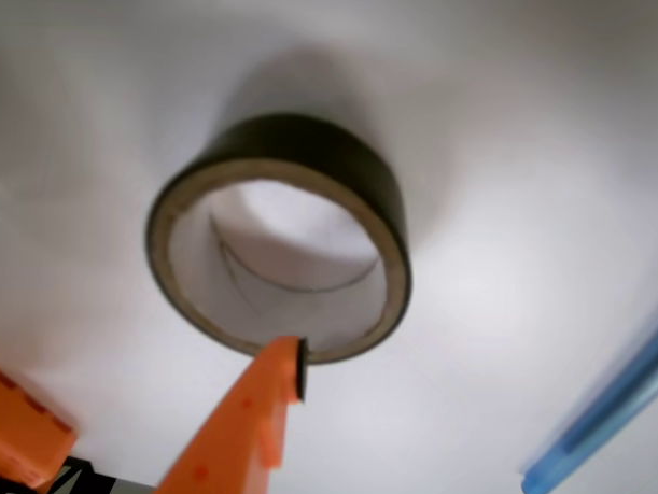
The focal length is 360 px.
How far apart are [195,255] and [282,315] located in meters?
0.023

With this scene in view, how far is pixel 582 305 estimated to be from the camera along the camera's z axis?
0.273 feet

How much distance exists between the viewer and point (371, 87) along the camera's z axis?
0.210 ft

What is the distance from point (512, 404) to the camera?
0.348 ft

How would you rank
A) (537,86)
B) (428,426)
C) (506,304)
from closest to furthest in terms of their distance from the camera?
1. (537,86)
2. (506,304)
3. (428,426)

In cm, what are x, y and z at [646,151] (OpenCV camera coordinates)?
(5.7, -1.7, 6.4)

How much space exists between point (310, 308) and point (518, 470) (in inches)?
4.12

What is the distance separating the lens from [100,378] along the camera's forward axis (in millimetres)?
126

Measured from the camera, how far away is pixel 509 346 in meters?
0.093

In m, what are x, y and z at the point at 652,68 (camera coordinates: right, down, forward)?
(0.052, -0.029, 0.057)

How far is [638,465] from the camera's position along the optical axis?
11.9 cm

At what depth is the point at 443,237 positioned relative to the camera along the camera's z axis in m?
0.079

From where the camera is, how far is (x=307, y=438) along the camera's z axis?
134mm

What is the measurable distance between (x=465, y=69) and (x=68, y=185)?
0.084 m

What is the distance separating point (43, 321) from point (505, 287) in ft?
0.426

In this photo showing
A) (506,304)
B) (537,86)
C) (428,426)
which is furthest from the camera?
(428,426)

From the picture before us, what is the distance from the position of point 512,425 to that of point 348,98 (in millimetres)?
109

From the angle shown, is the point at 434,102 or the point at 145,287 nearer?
the point at 434,102

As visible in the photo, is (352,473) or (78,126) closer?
(78,126)

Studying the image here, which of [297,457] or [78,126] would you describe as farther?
[297,457]

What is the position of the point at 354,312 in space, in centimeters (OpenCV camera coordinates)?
(0.6, 1.4, 7.9)

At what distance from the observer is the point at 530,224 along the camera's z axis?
75 mm

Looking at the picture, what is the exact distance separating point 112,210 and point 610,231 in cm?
10.7
